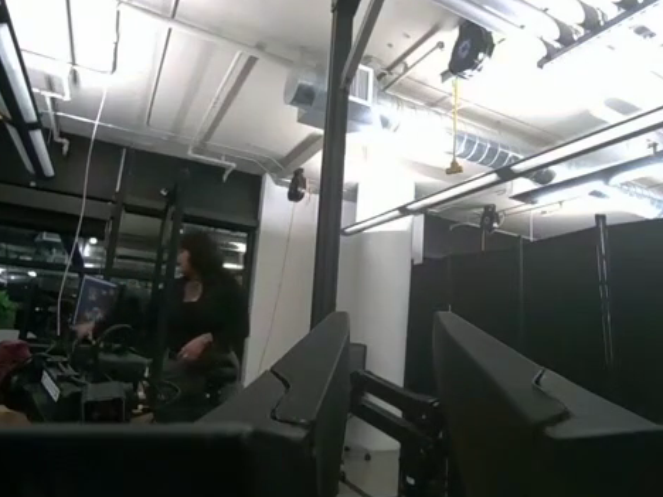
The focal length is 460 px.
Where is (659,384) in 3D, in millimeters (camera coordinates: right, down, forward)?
(1296, 538, 1726)

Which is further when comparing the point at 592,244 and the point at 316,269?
the point at 592,244

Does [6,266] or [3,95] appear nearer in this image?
[3,95]

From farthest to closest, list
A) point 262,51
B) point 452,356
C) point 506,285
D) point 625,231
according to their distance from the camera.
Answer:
point 262,51
point 506,285
point 625,231
point 452,356

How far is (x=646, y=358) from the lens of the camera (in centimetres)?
178.4

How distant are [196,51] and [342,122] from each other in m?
3.027

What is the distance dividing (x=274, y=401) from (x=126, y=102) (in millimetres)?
4708

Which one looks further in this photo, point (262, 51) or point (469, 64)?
point (262, 51)

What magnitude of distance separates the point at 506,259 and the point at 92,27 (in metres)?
3.184

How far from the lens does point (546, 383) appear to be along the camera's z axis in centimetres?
6.8

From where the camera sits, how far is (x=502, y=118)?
3.543m

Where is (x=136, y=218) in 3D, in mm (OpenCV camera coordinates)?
(-1970, -300, 4740)

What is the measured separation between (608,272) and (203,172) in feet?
14.126

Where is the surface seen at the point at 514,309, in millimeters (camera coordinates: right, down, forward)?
(997, 331, 2434)

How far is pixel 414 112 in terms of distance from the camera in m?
3.440

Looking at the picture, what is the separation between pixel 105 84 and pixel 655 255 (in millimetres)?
4107

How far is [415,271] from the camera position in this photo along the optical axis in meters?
3.365

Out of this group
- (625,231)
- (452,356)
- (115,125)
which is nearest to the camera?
(452,356)

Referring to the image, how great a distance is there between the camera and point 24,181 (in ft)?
13.825

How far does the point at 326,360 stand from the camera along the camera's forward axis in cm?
7.9

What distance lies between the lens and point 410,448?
883 mm

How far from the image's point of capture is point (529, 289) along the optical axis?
7.762ft

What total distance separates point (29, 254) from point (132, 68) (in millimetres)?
1902
